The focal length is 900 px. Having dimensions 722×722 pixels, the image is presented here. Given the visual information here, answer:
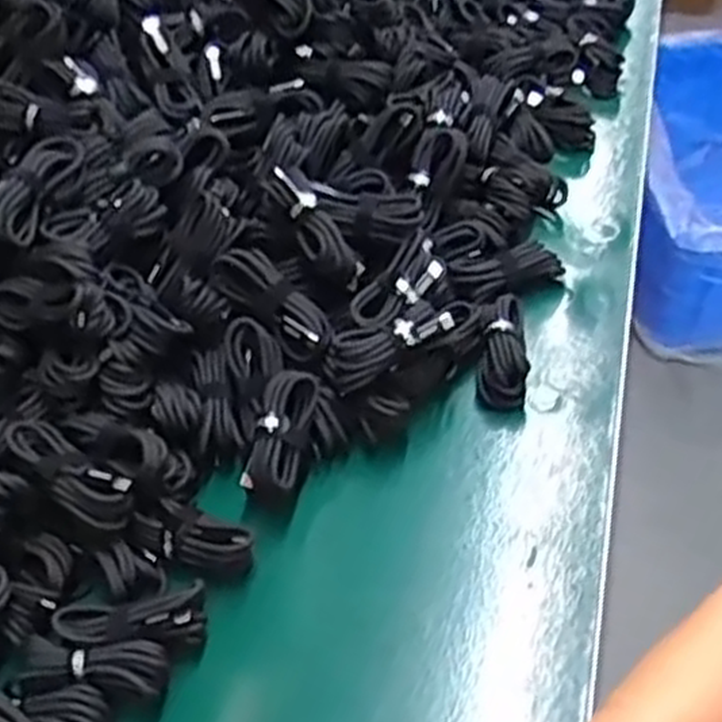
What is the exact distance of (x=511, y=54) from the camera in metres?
0.781

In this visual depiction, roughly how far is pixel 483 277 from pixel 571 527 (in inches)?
7.47

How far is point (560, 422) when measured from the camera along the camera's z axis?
1.819 feet

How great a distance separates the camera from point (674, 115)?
1.967 metres

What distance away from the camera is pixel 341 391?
1.746 feet

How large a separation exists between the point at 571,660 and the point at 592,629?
0.021 m

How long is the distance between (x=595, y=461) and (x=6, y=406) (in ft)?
1.123

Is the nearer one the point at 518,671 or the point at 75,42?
the point at 518,671

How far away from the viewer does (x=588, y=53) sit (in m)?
0.789

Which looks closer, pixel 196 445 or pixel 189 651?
pixel 189 651

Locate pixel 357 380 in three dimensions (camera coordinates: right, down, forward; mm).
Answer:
(-1, 14, 528)

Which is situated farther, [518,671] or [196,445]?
[196,445]

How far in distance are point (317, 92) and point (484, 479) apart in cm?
33.3

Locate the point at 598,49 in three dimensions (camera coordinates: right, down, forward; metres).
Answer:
(0.199, -0.250, 0.792)

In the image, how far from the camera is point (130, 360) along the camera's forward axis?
533 millimetres

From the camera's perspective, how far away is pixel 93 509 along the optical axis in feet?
1.563

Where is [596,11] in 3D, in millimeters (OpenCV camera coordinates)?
(206, -292, 831)

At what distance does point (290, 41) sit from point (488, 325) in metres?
0.286

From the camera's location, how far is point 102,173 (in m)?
0.607

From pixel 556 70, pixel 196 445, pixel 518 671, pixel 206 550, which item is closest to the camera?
pixel 518 671

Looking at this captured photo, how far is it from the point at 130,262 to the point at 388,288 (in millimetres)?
167

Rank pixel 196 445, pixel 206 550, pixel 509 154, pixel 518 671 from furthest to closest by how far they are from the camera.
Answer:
pixel 509 154 → pixel 196 445 → pixel 206 550 → pixel 518 671

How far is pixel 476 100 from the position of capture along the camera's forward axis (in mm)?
703
